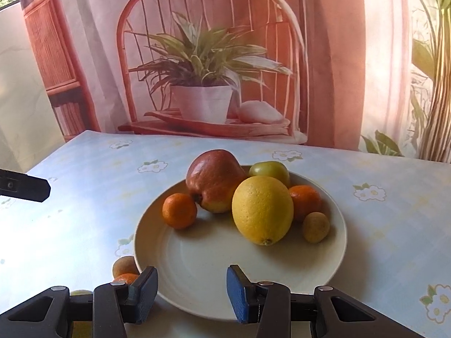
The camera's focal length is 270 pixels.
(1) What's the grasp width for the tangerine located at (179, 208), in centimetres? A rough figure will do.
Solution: approximately 3 cm
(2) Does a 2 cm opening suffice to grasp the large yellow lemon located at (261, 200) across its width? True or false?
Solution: false
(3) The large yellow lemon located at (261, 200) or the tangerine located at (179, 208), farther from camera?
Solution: the tangerine
